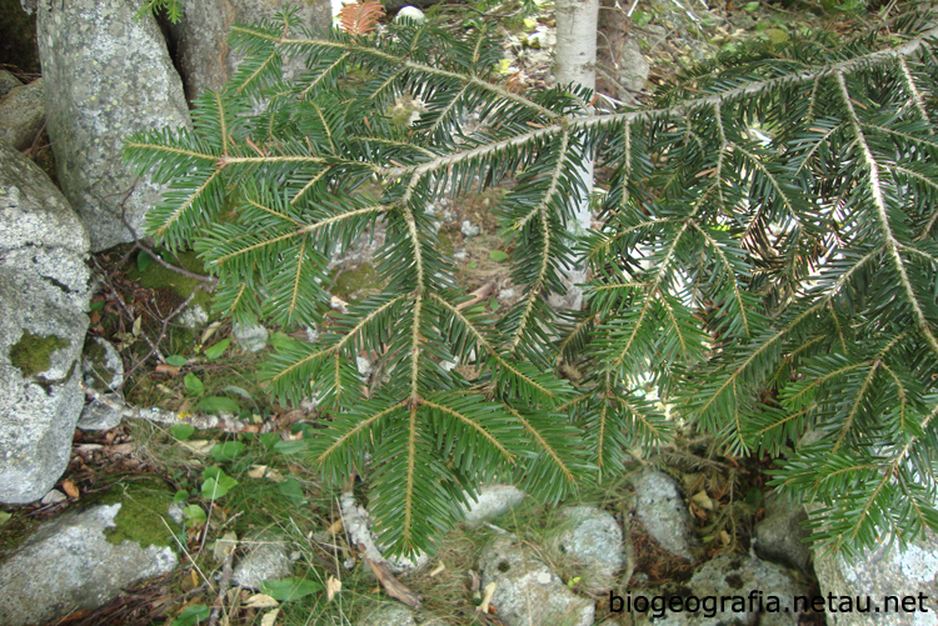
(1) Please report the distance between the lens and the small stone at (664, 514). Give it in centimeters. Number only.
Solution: 93.8
